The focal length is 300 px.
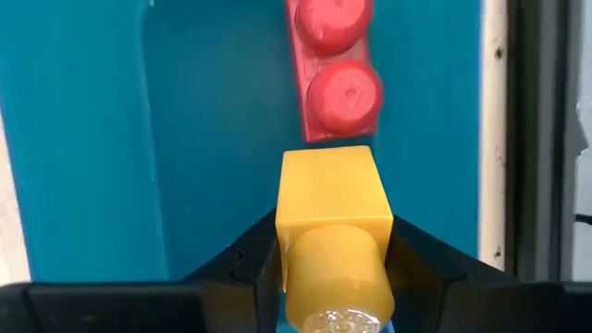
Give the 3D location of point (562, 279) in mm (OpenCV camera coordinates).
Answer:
(124, 52, 138)

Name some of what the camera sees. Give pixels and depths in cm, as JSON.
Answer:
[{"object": "yellow brick", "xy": [330, 230], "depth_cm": 7.6}, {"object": "red brick", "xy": [335, 64], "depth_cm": 10.9}]

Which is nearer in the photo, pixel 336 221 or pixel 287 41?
pixel 336 221

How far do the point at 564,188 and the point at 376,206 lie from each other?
0.116m

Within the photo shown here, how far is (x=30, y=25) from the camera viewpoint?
0.132m

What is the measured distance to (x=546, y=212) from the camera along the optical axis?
137 mm

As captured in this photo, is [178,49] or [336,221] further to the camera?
[178,49]

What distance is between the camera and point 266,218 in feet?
0.305

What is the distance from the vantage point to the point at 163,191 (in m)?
0.143

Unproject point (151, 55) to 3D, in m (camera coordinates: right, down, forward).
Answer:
(-0.067, -0.052, 0.136)

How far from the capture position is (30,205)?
0.140 meters

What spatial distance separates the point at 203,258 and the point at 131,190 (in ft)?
0.156

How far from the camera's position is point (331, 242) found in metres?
0.072

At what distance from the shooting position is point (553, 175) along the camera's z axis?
135 mm

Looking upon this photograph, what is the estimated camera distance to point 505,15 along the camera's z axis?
14.5 cm

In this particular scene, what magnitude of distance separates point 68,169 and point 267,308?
12.7 cm

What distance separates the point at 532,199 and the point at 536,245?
2.2 centimetres

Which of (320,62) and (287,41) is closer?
(320,62)
